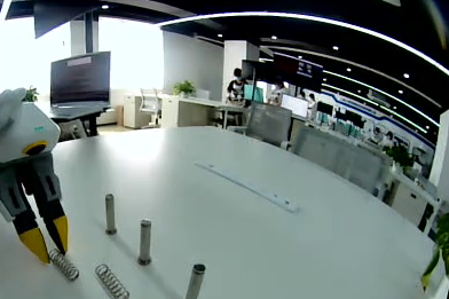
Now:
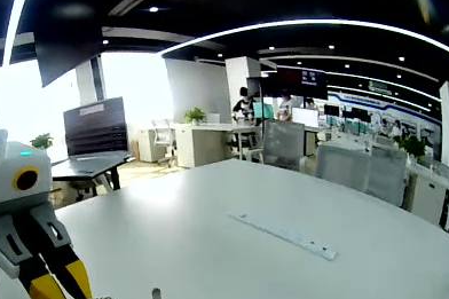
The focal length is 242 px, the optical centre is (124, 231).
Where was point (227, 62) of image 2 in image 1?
[226, 43]
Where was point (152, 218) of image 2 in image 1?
[122, 158]
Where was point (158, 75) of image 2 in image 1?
[153, 45]
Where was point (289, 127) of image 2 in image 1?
[276, 112]
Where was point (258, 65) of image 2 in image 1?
[257, 52]
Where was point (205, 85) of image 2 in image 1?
[200, 62]
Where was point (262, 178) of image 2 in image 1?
[237, 143]
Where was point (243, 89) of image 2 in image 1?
[237, 70]
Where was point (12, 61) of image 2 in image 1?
[8, 17]
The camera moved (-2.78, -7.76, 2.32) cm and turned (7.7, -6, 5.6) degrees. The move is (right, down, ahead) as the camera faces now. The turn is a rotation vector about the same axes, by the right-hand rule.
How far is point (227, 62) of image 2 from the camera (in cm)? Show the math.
In image 1: (226, 43)
Lens distortion: too large to triangulate
Estimated depth ≈ 429.0 cm
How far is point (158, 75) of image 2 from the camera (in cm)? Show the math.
In image 1: (153, 45)
Lens distortion: too large to triangulate
Estimated depth ≈ 418.6 cm
